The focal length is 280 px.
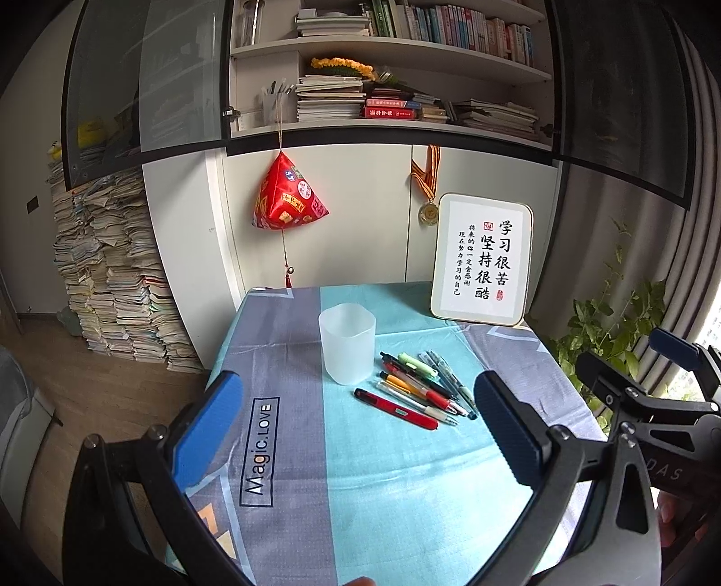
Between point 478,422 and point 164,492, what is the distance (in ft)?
1.210

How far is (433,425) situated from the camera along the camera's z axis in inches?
12.51

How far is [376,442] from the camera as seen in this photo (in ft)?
1.004

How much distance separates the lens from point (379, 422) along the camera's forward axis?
0.332m

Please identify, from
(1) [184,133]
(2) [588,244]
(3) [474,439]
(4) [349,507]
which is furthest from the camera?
(2) [588,244]

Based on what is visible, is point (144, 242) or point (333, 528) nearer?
point (333, 528)

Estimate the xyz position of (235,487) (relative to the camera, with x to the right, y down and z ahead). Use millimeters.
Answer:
(-145, 221, 235)

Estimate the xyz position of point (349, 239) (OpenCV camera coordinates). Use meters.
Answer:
(-0.036, -0.161, 0.793)

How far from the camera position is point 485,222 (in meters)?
0.480

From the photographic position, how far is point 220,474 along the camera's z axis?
0.805 ft

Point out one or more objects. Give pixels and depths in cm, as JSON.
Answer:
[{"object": "red pyramid-shaped pouch", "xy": [289, 201], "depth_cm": 59.3}, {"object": "red pen", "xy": [395, 409], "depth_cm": 34.1}, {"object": "medal", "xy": [428, 212], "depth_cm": 75.5}, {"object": "frosted plastic cup", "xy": [347, 344], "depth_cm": 34.3}, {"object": "white framed sign", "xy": [481, 266], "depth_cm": 49.1}, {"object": "pale green marker", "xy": [417, 364], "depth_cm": 39.2}]

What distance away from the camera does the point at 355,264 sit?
0.836m

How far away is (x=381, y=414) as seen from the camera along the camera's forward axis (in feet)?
1.129

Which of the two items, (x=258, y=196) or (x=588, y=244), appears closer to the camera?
(x=258, y=196)

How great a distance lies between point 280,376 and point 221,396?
325 millimetres

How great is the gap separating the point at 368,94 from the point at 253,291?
68.7cm

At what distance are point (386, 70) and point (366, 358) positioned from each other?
844mm

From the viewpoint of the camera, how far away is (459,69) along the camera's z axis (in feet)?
2.266
